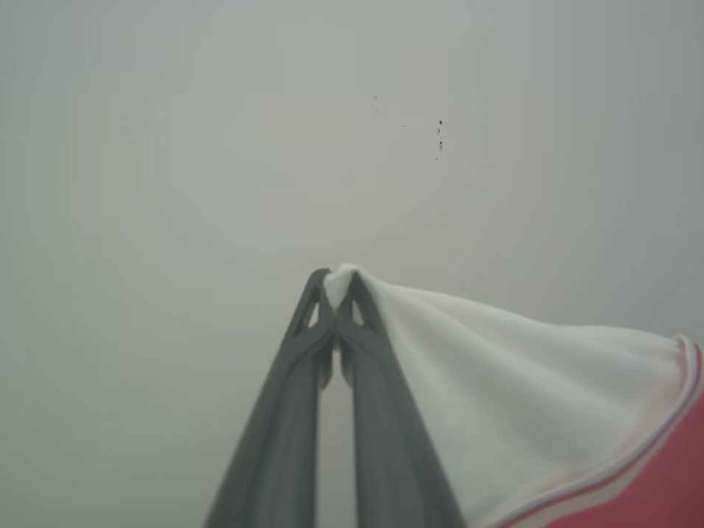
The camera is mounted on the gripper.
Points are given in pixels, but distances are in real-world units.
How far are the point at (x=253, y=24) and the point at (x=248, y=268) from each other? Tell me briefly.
approx 31.3cm
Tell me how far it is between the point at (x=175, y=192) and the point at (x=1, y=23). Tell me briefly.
26.8cm
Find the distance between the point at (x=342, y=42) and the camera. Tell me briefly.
47.4cm or so.
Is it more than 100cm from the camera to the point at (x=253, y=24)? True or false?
false
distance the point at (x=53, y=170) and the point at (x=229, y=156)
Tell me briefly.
About 19.6cm apart.
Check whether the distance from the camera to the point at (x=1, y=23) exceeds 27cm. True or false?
true
